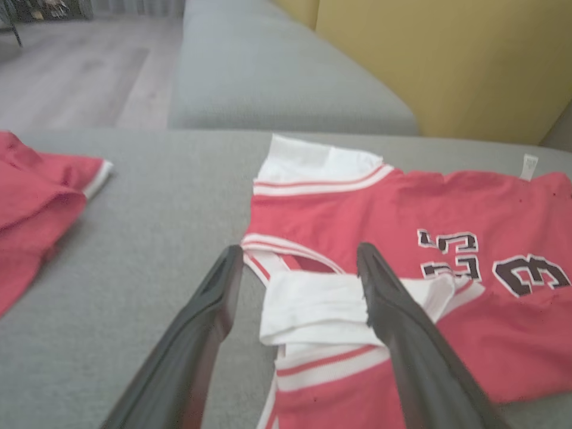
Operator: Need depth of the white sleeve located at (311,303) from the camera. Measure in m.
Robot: approximately 0.183 meters
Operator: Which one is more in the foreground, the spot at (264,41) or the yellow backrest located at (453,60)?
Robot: the yellow backrest located at (453,60)
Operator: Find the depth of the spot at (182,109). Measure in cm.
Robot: approximately 58.2 centimeters
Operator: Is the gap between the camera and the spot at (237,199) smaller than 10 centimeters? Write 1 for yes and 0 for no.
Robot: 0
